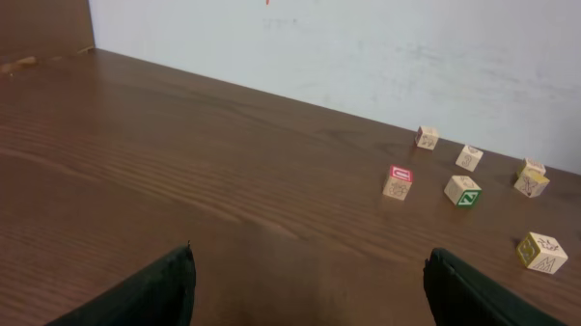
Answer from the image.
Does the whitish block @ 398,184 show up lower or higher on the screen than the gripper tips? higher
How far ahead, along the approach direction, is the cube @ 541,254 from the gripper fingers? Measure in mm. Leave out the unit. 185
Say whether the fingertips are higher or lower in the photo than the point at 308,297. higher
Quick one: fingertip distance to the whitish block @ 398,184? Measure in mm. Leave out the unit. 333
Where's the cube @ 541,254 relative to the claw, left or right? right
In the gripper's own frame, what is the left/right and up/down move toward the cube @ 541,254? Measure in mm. right 251, then down 176
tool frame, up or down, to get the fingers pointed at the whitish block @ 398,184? down
